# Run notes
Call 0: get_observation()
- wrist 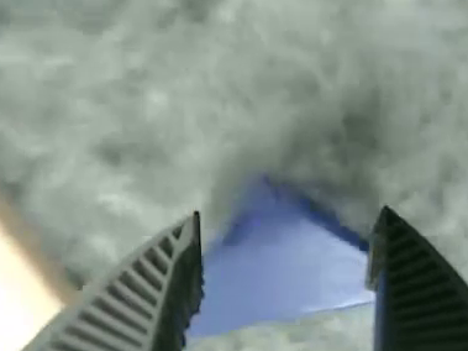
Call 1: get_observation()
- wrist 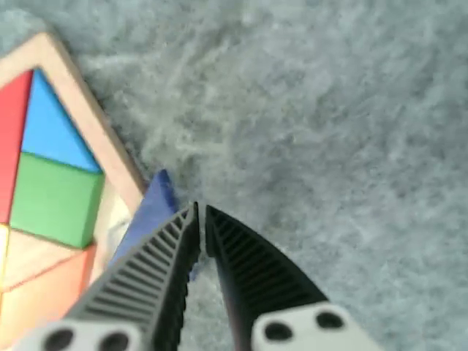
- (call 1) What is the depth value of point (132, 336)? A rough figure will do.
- 69mm
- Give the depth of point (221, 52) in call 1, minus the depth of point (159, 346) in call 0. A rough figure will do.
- 40mm
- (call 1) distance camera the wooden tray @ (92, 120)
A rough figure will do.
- 135mm
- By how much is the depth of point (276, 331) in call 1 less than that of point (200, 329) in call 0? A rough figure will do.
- 64mm
